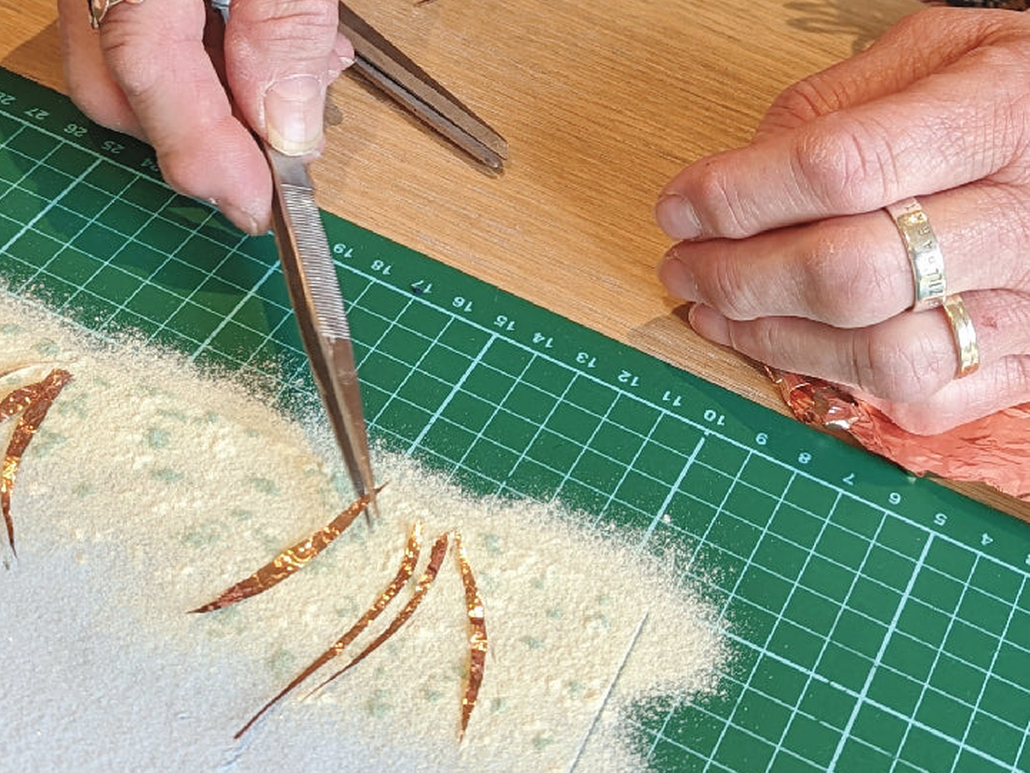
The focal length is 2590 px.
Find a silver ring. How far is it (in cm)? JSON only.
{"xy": [920, 252], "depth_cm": 49.5}
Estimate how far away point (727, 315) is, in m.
0.527
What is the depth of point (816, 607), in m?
0.497
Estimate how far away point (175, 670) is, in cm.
46.0
